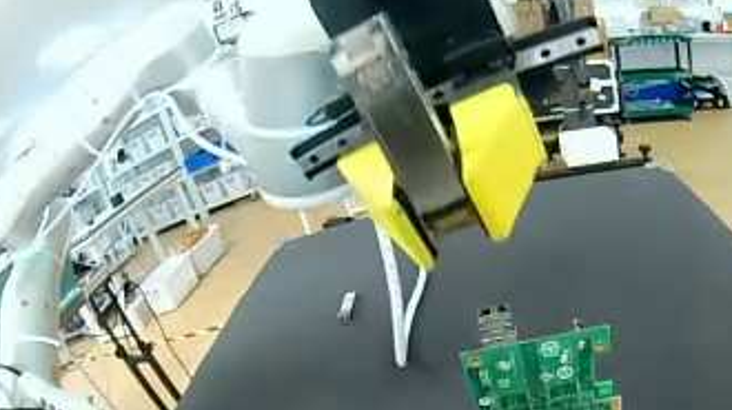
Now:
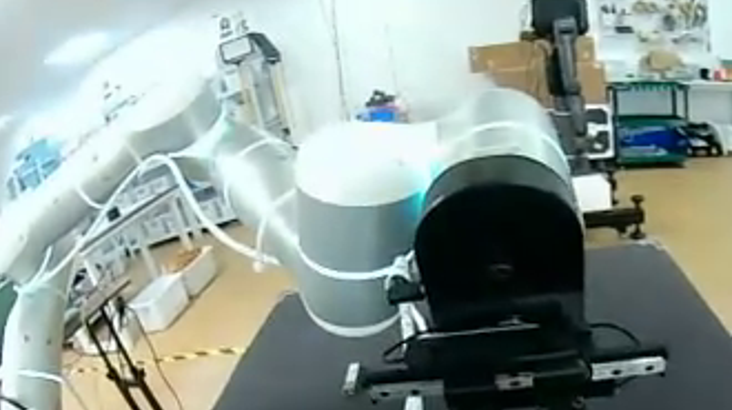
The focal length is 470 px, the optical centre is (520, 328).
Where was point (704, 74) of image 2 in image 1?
[706, 26]
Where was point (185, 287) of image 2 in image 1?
[193, 266]
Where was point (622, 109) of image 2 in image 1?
[625, 64]
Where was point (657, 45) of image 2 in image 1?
out of view
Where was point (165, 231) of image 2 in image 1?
[171, 216]
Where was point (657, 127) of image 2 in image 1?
[662, 80]
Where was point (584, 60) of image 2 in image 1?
[583, 15]
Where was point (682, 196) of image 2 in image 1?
[690, 147]
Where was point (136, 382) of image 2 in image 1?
[144, 357]
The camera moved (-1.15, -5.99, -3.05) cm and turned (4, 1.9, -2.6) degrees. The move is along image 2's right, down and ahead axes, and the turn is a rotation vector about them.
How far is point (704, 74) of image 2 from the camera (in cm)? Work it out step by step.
Same point in image 1: (706, 26)
Lens distortion: too large to triangulate
Estimated depth: about 340.3 cm
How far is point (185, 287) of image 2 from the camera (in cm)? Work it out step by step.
Same point in image 1: (193, 266)
Lens distortion: too large to triangulate
Estimated depth: about 264.7 cm
